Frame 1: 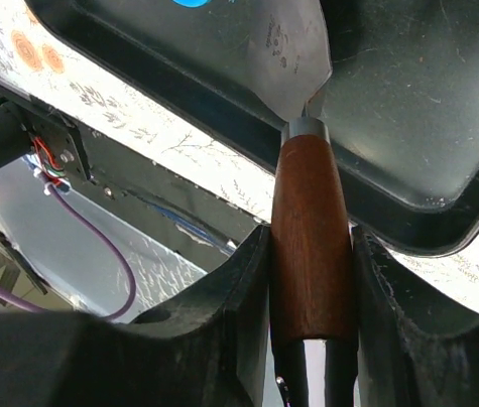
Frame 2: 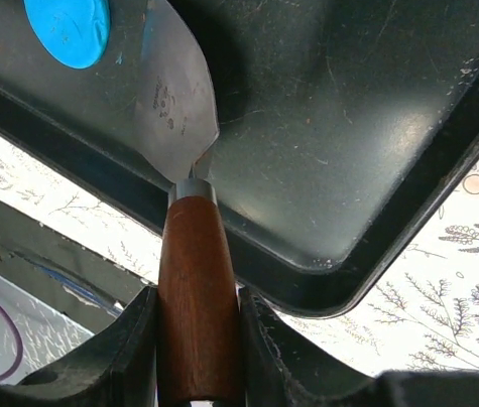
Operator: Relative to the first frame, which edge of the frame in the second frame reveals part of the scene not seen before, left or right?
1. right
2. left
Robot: 1.
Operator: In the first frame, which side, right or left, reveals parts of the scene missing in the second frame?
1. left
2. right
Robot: 1.
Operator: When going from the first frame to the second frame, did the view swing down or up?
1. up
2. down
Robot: 1.
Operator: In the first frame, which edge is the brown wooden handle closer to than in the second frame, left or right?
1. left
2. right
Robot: 2.
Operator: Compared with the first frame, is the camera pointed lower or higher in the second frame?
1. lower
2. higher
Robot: 2.
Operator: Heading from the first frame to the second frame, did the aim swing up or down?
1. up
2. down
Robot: 1.
